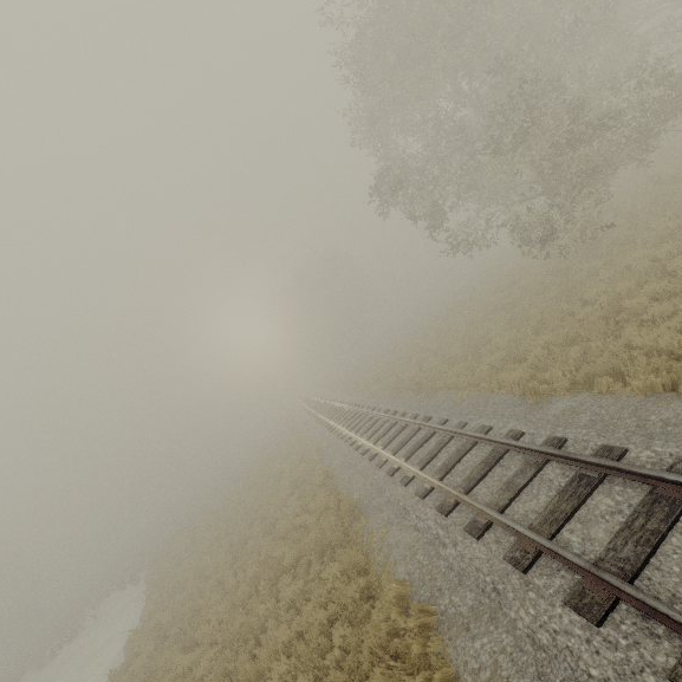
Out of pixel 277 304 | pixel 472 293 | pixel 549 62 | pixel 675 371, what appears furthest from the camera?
pixel 277 304

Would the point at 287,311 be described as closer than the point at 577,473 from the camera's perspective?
No

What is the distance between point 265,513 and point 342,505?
10868 mm

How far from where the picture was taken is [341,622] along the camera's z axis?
27.0 feet

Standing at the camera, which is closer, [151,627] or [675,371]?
[675,371]

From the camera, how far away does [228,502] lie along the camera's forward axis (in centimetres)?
2980

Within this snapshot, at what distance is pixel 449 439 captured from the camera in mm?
10568

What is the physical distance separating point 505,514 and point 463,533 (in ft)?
2.81

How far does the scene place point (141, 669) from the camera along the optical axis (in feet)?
45.0

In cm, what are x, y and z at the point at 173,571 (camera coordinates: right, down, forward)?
(-1046, 1431, 2359)

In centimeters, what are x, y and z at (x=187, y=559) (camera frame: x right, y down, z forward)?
(-949, 1345, 2339)

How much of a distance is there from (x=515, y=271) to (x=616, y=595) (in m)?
24.5

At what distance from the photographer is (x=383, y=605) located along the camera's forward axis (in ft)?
25.9

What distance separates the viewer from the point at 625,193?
21551 millimetres

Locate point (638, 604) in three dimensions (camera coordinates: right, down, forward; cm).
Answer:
(309, 273, 403)

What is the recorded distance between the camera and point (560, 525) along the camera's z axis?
18.3 ft

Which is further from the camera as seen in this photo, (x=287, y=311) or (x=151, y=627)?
(x=287, y=311)

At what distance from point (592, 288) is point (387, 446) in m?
9.17

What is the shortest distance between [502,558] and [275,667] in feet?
17.1

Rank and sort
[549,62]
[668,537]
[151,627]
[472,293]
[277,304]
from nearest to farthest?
[668,537] → [151,627] → [549,62] → [472,293] → [277,304]

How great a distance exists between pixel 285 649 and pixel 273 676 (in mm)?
1324
